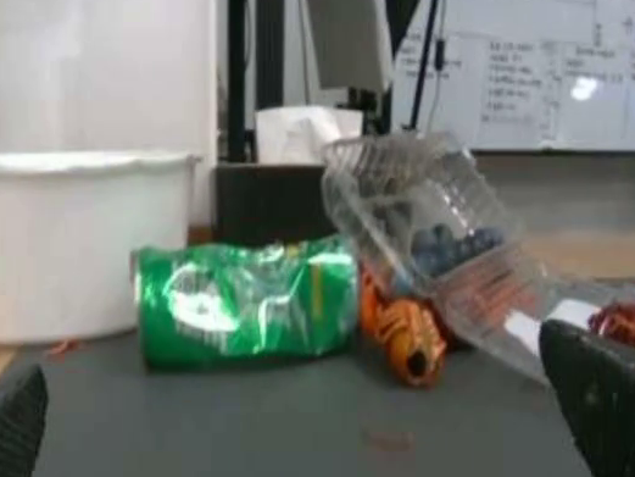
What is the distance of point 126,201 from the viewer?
375 millimetres

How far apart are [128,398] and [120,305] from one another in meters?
0.096

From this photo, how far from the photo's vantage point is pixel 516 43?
2696 mm

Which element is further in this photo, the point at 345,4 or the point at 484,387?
the point at 345,4

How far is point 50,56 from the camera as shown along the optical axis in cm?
70.0

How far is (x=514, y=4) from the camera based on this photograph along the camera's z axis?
2.676 meters

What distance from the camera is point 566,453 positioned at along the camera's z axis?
0.280m

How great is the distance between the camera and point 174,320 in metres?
0.331

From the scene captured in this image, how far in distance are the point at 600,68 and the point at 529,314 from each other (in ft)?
8.770

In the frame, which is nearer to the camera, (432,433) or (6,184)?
(432,433)

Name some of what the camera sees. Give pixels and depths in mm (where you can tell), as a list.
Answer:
- clear plastic clamshell (447, 244)
- green snack wrapper (240, 301): 345 mm
- white bowl (45, 237): 351 mm

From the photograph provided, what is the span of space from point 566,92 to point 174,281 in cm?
274.5

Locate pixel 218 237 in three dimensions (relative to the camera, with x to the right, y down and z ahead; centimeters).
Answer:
(-11.1, -0.1, 65.6)

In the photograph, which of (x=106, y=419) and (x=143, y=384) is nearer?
(x=106, y=419)

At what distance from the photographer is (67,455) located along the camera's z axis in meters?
0.248

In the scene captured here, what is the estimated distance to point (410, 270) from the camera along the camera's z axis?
1.167 feet

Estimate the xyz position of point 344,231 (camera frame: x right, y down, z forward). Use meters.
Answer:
(0.015, -0.003, 0.387)

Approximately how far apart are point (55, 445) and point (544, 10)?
9.140 ft
